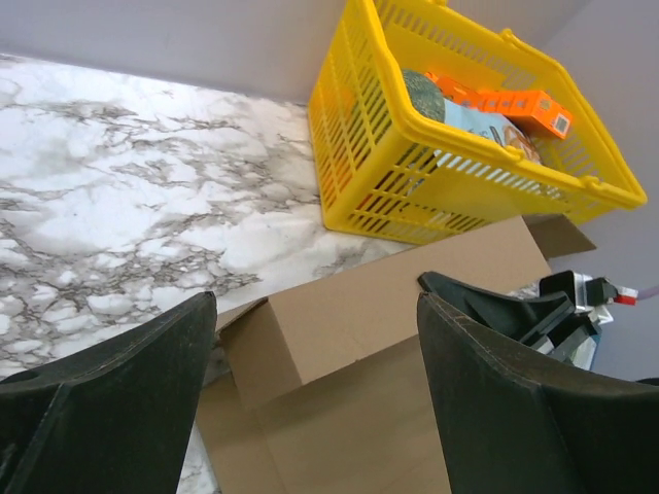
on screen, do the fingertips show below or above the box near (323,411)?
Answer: above
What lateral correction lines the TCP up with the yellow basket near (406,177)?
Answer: right 93 mm
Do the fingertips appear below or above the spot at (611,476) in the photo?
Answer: above
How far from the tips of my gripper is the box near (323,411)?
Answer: 339 mm
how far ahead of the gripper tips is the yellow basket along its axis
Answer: 289 mm
